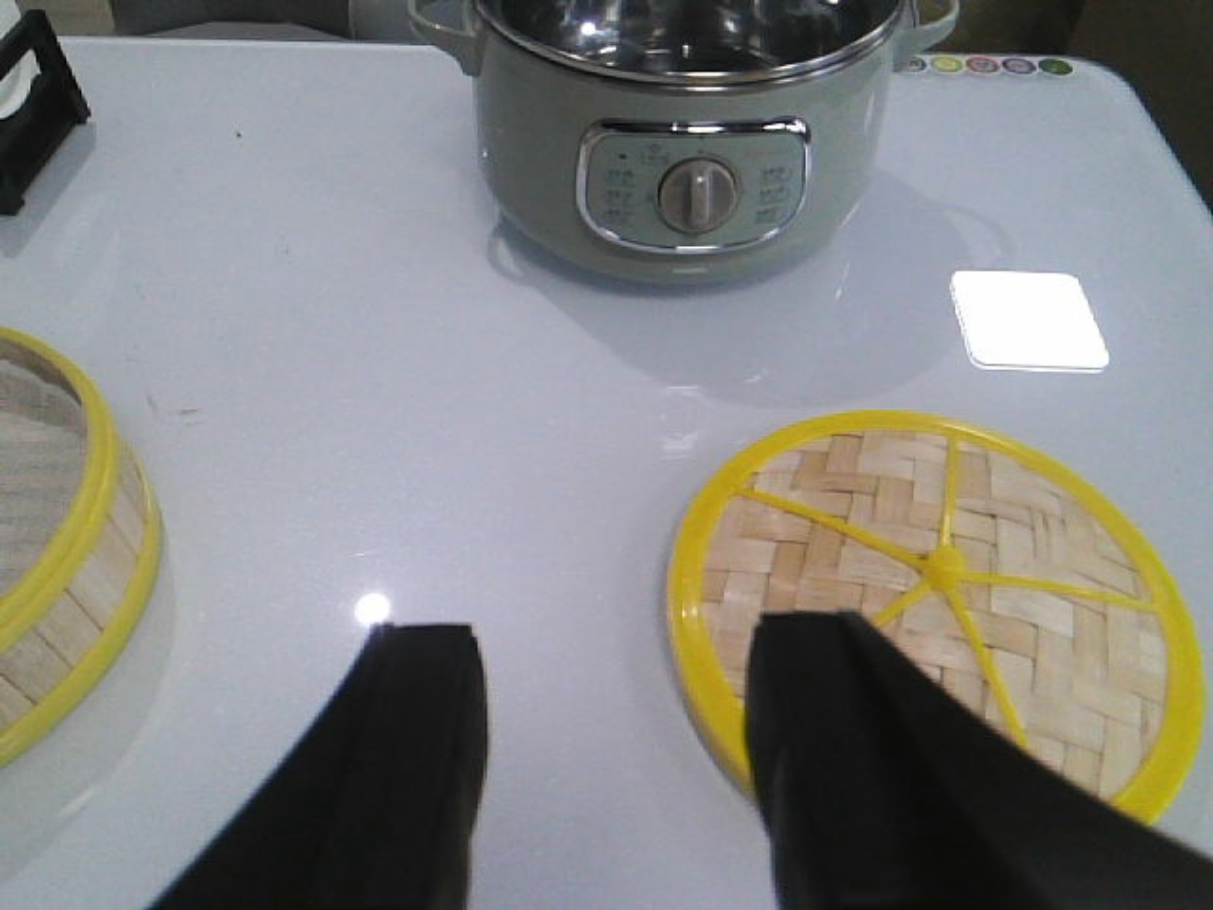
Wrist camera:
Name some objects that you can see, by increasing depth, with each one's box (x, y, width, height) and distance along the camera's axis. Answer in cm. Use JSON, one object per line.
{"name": "black plastic object", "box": [154, 626, 333, 284], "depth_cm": 8.0}
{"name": "black plastic object", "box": [747, 614, 466, 296], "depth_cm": 8.4}
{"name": "woven bamboo steamer lid", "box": [0, 328, 161, 436], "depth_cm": 37.1}
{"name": "woven bamboo steamer lid", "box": [667, 411, 537, 410], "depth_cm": 38.8}
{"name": "gray electric cooking pot", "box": [407, 0, 552, 282], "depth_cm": 46.2}
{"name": "black plastic object", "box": [0, 9, 91, 205], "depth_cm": 64.7}

